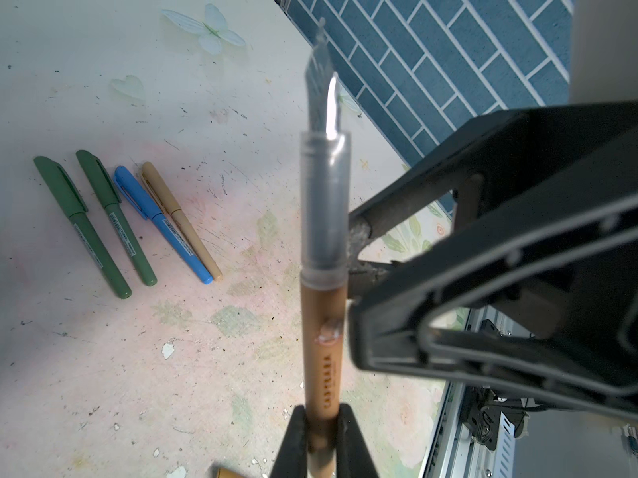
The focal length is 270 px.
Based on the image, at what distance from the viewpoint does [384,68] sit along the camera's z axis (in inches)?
23.48

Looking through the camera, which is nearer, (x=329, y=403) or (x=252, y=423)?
(x=329, y=403)

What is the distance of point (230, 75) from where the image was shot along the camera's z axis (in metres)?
0.428

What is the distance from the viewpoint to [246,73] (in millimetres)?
450

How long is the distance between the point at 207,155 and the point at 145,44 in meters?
0.166

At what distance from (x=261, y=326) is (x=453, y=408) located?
315 millimetres

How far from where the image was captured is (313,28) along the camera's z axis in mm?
642

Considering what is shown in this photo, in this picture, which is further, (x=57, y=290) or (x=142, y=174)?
(x=142, y=174)

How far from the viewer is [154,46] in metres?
0.378

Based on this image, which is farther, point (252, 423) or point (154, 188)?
point (154, 188)

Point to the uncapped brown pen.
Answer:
(323,323)

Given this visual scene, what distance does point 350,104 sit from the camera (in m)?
0.574

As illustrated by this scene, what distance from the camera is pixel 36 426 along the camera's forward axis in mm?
180

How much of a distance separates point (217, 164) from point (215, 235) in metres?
0.094

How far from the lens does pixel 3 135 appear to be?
24.9cm

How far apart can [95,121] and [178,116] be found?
0.085m

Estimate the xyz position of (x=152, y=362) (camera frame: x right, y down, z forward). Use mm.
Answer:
(-146, 101, 228)

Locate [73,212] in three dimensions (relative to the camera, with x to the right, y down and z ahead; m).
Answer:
(-0.217, -0.022, 0.240)
